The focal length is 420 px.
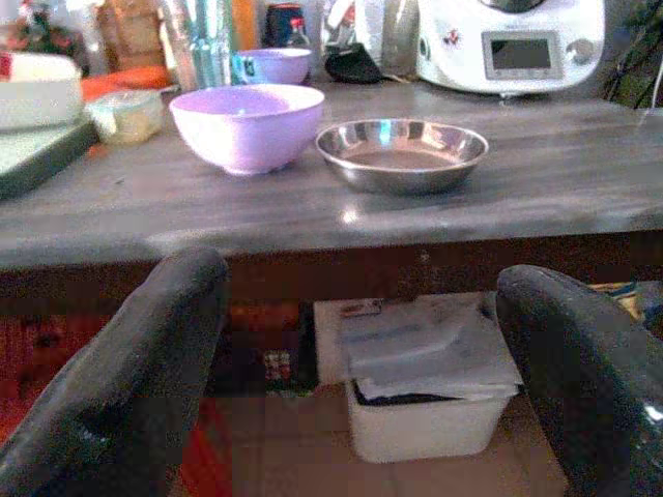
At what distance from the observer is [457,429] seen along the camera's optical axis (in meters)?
0.87

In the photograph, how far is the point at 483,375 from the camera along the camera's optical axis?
2.580 ft

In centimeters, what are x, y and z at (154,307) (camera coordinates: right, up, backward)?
(-3.1, -1.0, -7.2)

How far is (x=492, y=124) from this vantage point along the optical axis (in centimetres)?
54.4

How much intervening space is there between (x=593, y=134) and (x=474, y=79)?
211mm

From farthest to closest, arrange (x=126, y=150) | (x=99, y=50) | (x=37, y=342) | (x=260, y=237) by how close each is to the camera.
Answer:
(x=99, y=50) > (x=37, y=342) > (x=126, y=150) > (x=260, y=237)

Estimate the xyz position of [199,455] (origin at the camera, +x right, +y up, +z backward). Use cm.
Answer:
(-21.9, -33.5, -66.6)

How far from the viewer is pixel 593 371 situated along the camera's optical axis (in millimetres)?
67

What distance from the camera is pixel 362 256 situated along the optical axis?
1.052 ft

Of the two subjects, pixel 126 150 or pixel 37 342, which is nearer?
pixel 126 150

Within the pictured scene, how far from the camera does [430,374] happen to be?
0.79 meters

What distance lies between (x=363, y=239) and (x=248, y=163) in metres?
0.14

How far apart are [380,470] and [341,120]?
0.73 metres

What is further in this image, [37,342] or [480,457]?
[480,457]

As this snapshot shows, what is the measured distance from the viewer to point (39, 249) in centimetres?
29.8

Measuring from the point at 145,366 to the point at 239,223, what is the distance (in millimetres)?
263

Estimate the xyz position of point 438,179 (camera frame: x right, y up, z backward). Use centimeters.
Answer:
(8.2, 5.3, -33.2)

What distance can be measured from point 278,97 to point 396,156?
0.14 meters

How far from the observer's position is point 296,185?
1.231 feet

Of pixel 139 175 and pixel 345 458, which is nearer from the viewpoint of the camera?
pixel 139 175

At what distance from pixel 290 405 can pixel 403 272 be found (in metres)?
0.82

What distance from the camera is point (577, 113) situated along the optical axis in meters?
0.59

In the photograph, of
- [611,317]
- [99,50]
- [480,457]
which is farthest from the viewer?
[480,457]
